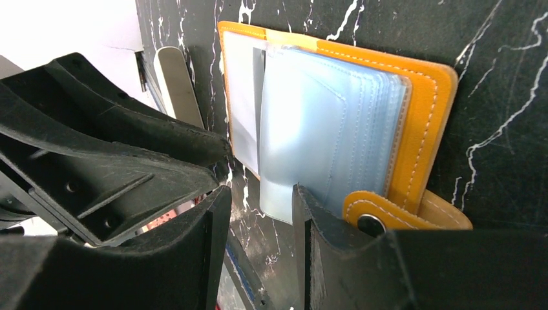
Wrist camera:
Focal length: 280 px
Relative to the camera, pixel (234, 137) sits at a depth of 220 millimetres.
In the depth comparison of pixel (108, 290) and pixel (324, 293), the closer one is pixel (108, 290).
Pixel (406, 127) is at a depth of 88 millimetres.
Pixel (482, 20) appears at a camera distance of 70 millimetres.
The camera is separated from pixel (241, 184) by 258 millimetres.
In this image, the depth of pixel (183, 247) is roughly 72 millimetres.
